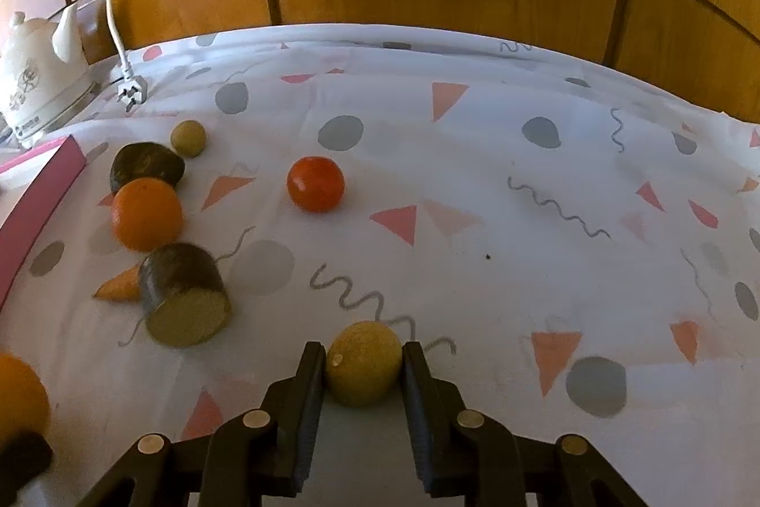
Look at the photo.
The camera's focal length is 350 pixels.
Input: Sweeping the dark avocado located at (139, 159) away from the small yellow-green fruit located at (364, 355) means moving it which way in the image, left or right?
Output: left
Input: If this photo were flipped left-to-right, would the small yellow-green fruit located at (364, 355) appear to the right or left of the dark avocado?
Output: left
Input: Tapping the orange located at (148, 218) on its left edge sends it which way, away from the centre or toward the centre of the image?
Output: toward the centre
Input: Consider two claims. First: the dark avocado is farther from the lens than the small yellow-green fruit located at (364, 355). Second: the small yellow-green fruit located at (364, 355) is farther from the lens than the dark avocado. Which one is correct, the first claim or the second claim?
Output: the first claim
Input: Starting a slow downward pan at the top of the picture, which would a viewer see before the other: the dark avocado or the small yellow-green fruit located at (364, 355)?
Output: the dark avocado
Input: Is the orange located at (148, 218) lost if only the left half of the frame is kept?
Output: no
